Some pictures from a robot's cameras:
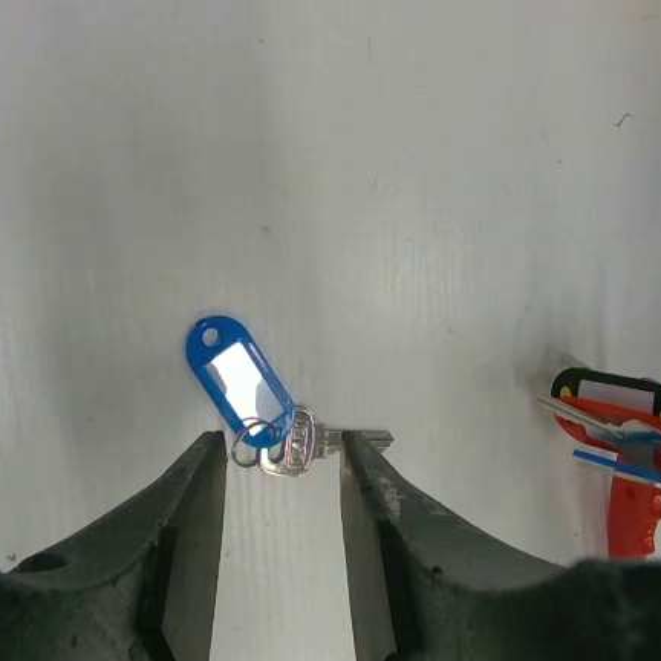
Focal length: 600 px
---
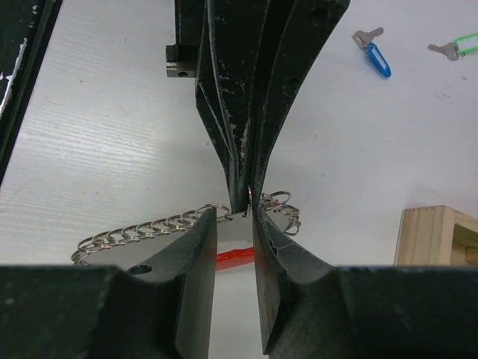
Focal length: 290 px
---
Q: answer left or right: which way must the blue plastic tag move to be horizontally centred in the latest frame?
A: Left.
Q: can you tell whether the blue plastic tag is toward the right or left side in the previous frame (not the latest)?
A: Left.
